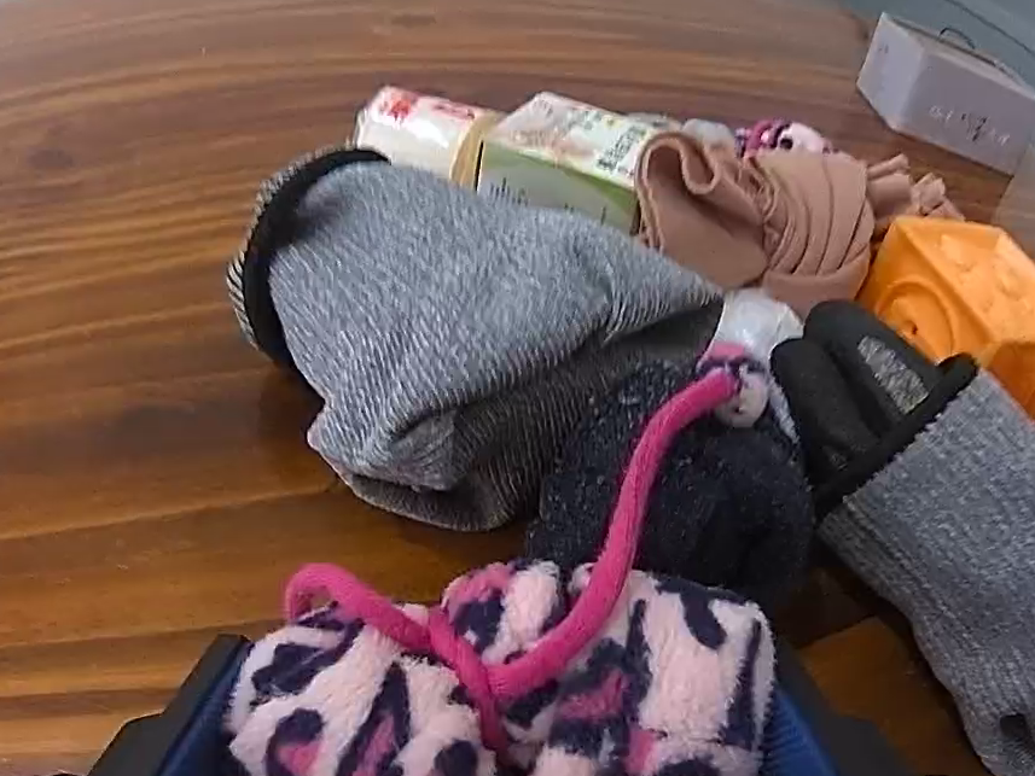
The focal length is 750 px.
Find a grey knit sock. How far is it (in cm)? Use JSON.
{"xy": [451, 324], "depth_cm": 12.9}
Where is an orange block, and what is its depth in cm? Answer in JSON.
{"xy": [954, 286], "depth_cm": 16.8}
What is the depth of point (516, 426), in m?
0.14
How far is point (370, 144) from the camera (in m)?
0.22
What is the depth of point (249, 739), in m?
0.09
